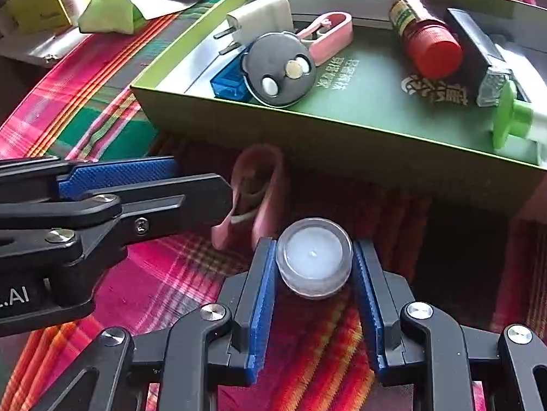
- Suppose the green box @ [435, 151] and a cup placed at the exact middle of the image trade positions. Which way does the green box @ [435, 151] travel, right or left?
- left
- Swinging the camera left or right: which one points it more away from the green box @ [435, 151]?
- left
